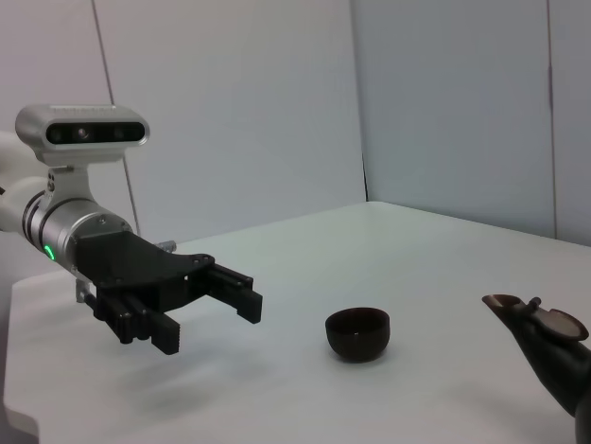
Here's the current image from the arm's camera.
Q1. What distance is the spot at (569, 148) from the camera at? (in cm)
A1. Around 65.6 cm.

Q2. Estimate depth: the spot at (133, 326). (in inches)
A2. Around 14.1 in.

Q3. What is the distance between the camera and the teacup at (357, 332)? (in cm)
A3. Around 47.1 cm.

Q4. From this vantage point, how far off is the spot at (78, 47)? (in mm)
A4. Around 792 mm.

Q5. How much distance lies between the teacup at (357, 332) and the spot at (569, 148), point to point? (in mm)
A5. Around 365 mm.

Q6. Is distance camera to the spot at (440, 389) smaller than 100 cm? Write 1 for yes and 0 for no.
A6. 1

